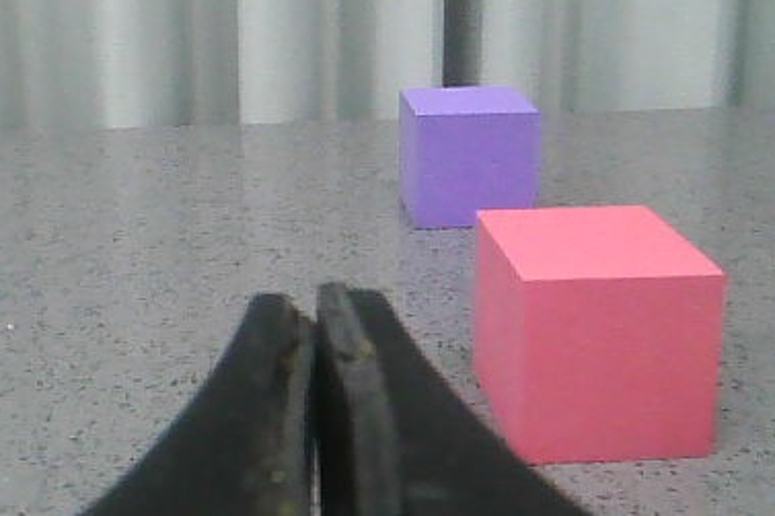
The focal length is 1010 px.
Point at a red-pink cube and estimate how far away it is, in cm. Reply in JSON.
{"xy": [599, 327], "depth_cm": 29.9}
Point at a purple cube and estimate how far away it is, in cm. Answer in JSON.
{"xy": [469, 153], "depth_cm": 50.1}
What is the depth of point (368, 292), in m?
0.114
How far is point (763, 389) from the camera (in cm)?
35.2
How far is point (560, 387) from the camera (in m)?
0.304
